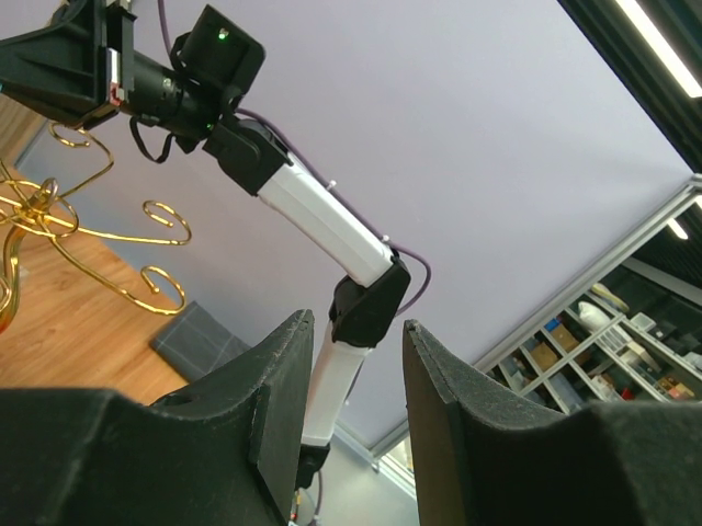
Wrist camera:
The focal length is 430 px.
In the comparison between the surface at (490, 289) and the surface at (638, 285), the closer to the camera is the surface at (490, 289).
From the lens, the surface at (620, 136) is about 32.5 inches away.
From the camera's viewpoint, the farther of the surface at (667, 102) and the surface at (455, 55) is the surface at (667, 102).
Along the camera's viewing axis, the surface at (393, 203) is 34.2 inches out.
